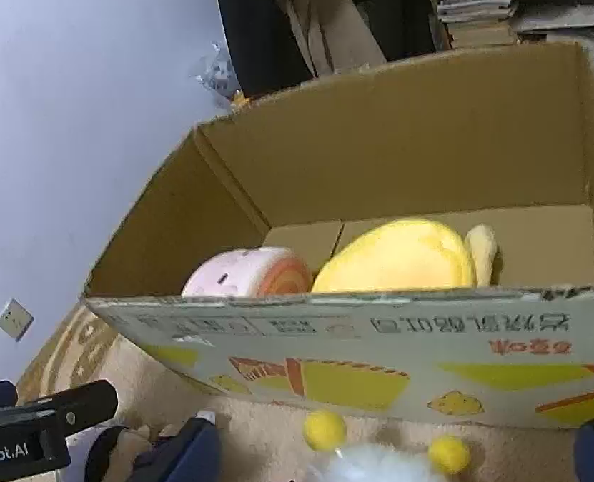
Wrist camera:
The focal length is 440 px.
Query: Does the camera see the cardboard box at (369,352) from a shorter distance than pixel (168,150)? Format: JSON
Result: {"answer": true}
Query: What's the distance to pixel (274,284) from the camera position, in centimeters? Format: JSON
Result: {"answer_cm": 23.3}
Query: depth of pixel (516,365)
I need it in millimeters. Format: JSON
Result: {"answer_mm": 122}
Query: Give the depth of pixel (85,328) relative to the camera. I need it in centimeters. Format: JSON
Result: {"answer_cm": 43.8}
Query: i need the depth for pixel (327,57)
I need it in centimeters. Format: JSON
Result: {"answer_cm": 115.6}
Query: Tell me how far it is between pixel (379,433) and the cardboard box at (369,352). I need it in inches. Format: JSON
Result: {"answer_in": 3.1}
